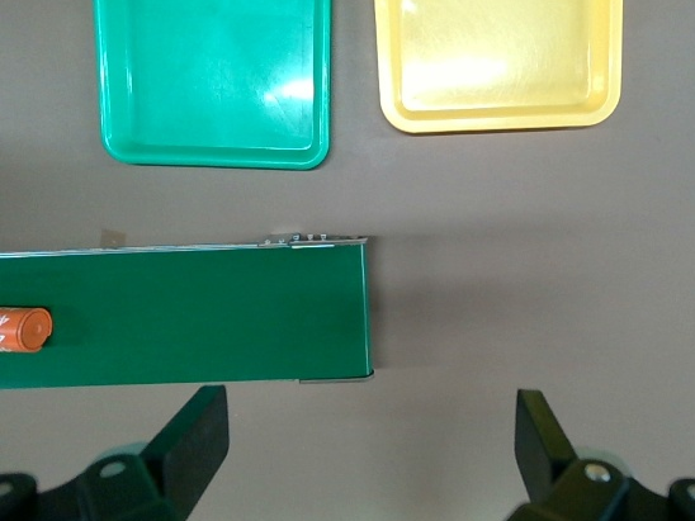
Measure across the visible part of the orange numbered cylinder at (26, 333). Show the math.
Real size ~ 4.4 cm
Opposite edges: (26, 308), (26, 351)
Size in the image = 351 - 308 = 43 px
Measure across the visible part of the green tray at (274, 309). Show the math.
Real size ~ 34.0 cm
Opposite edges: (52, 315), (366, 307)
Size in the image = sqrt((366 - 52)**2 + (315 - 307)**2) = 314 px
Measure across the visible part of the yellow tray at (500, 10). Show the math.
Real size ~ 26.5 cm
Opposite edges: (377, 24), (620, 24)
Size in the image = 620 - 377 = 243 px
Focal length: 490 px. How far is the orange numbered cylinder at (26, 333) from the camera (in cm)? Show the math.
Depth = focal length * real size / size in the image = 490 * 4.4 / 43 = 50.1 cm
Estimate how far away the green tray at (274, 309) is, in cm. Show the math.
Depth = focal length * real size / size in the image = 490 * 34.0 / 314 = 53.1 cm
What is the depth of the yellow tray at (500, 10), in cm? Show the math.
Depth = focal length * real size / size in the image = 490 * 26.5 / 243 = 53.4 cm
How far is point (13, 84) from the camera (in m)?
0.56
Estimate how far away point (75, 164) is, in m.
0.57
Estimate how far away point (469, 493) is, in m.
0.64
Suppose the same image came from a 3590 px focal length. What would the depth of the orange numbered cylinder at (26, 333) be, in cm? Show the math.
Depth = focal length * real size / size in the image = 3590 * 4.4 / 43 = 367.3 cm
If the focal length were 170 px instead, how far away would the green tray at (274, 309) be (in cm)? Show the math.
Depth = focal length * real size / size in the image = 170 * 34.0 / 314 = 18.4 cm
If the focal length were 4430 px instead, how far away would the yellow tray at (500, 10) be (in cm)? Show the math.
Depth = focal length * real size / size in the image = 4430 * 26.5 / 243 = 483.1 cm
